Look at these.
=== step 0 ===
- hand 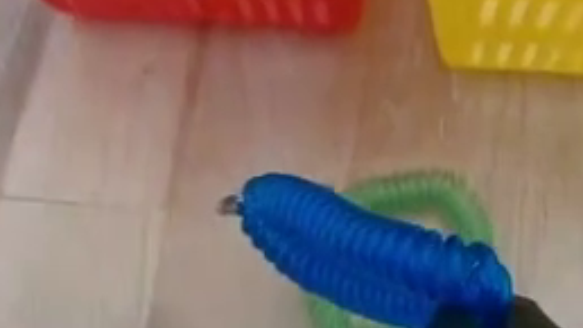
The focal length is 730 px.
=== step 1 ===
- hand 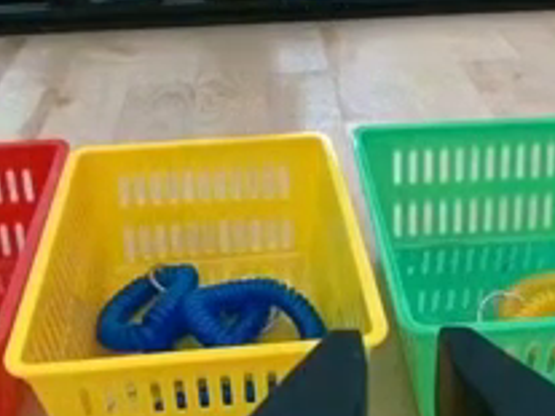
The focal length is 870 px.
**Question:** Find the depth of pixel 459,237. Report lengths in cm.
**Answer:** Approximately 38.9 cm.

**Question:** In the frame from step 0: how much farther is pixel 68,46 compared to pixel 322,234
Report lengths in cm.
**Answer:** by 11.9 cm

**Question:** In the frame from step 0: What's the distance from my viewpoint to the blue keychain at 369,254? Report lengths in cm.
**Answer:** Roughly 10.2 cm.

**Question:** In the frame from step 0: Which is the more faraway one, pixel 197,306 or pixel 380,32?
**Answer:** Pixel 380,32 is farther.

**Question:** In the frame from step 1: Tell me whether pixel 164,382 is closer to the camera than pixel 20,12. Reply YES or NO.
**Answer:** YES

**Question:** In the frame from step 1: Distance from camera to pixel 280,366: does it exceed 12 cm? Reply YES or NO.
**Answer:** YES

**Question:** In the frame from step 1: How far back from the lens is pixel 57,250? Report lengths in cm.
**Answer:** I'd say 31.0 cm.

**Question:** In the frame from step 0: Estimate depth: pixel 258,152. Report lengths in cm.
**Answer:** Estimated at 20.1 cm.

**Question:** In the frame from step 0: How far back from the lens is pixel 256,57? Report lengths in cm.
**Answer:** Looks like 21.5 cm.

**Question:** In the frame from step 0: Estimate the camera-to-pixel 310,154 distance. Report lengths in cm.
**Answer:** Around 19.9 cm.

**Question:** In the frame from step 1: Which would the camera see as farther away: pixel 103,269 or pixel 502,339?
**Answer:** I'd go with pixel 103,269.

